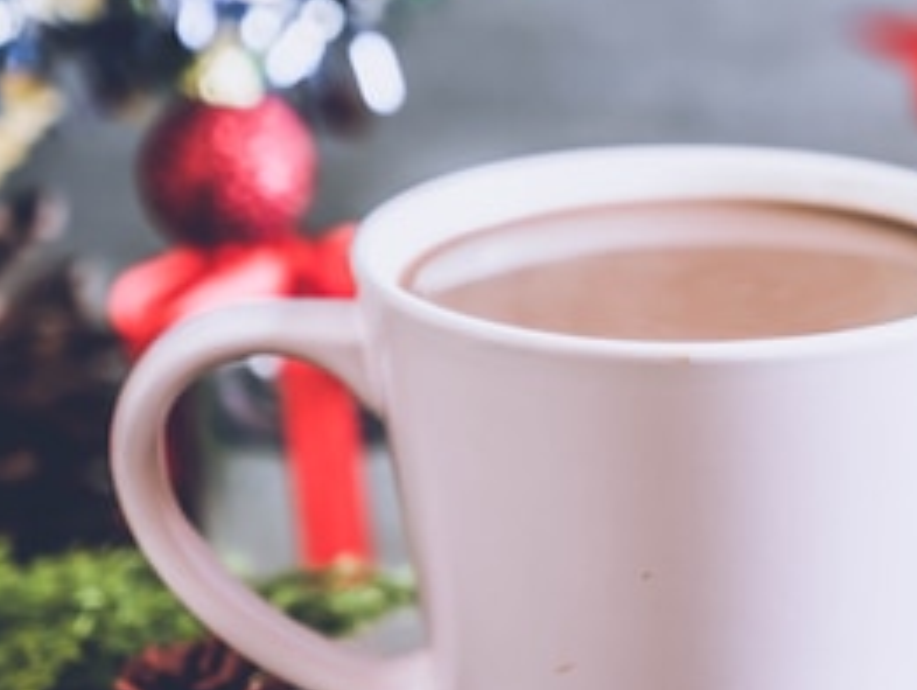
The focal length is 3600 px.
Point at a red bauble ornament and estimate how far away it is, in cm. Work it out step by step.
Location: (229, 173)
Edges: (138, 180), (316, 166)
Apparent span = √((316 − 138)² + (180 − 166)²) = 179 px
True span ≈ 3.1 cm
Distance = focal length × true span ÷ apparent span = 3600 × 3.1 ÷ 179 = 62.3 cm
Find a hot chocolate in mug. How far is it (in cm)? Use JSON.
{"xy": [659, 527], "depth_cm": 44.1}
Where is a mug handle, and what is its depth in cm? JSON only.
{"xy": [190, 544], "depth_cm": 48.1}
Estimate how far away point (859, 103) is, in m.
0.825
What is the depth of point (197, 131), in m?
0.620
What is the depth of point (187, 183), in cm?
61.7
